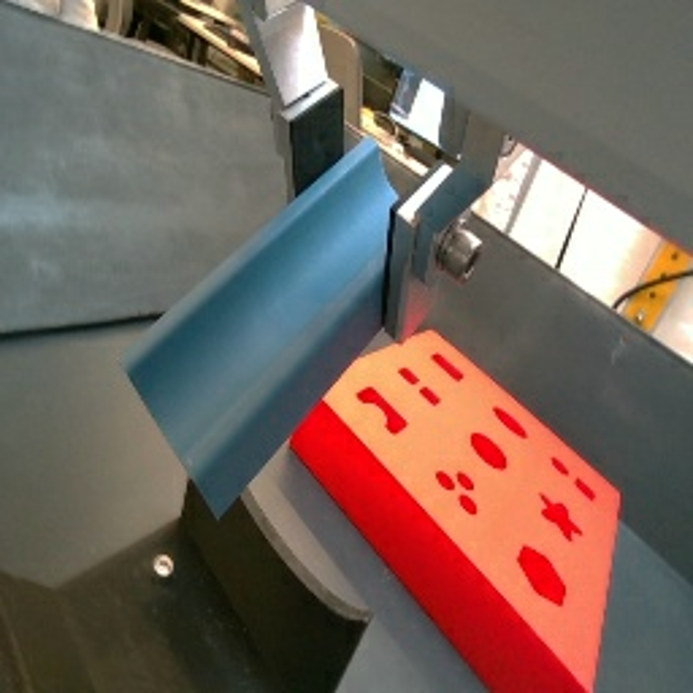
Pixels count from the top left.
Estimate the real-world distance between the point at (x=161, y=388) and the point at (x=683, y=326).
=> Approx. 62.0 cm.
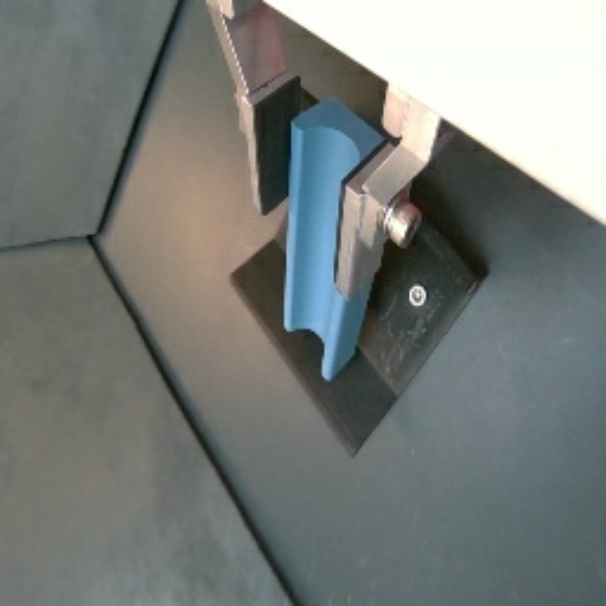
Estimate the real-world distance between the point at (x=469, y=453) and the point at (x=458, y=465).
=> Approx. 0.9 cm.
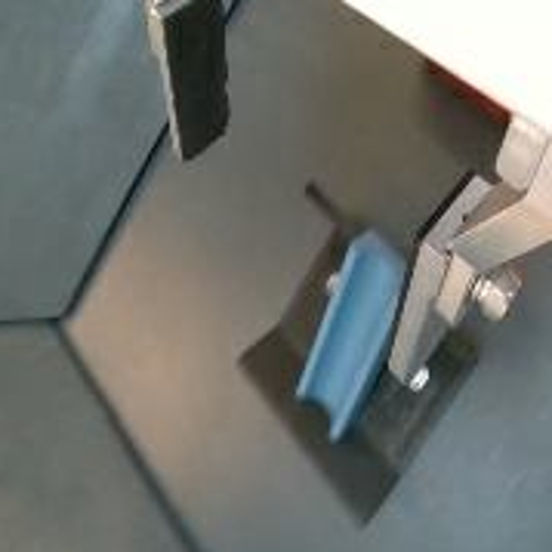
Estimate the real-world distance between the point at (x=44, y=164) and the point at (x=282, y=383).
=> Approx. 25.2 cm.
